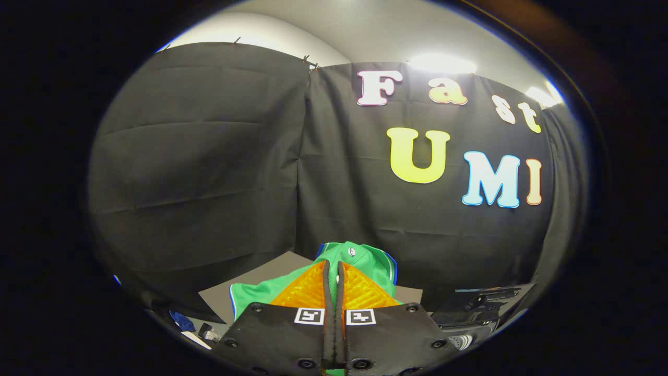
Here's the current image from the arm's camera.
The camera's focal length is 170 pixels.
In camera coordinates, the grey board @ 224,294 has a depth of 10 inches.
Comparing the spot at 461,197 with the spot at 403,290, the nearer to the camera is the spot at 403,290.
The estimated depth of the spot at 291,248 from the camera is 37 inches.
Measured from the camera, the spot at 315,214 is 36 inches away.
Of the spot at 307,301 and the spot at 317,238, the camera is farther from the spot at 317,238.
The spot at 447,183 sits 28 inches from the camera.
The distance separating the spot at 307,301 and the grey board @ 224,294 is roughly 13 inches.
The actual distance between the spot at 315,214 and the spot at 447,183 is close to 28 inches.
